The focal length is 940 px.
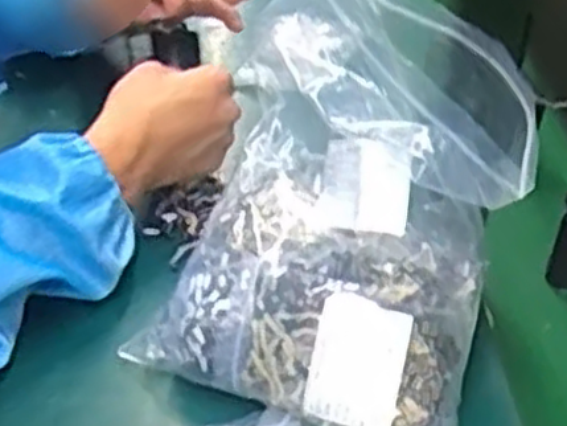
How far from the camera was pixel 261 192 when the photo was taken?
56.2 cm

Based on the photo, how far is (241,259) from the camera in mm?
537

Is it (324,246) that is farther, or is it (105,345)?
(105,345)

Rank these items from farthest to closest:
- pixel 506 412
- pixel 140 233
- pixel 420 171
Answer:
1. pixel 140 233
2. pixel 506 412
3. pixel 420 171

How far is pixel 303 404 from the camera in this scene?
0.522 m

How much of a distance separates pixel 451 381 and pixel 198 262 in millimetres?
161

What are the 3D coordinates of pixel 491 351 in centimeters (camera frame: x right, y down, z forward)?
(13.1, 8.8, 58.9)

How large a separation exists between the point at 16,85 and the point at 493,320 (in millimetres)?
456

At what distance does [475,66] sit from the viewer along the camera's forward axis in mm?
513

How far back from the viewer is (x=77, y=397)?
1.856 feet

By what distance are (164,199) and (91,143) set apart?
101 mm

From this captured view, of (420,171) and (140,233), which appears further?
(140,233)

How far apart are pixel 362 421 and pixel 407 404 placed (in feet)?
0.087

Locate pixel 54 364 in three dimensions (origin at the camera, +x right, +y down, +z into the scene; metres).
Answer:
(-0.138, 0.092, 0.589)

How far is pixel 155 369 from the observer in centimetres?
57.7

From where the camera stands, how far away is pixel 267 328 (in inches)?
20.45

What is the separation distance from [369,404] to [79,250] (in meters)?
0.200

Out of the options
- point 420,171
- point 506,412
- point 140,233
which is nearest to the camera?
point 420,171

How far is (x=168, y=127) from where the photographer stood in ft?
2.107

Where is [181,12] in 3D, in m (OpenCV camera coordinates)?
(-0.075, -0.149, 0.713)

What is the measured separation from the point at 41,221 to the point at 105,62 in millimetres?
263

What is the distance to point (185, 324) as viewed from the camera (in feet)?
1.792

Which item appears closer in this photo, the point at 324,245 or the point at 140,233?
the point at 324,245
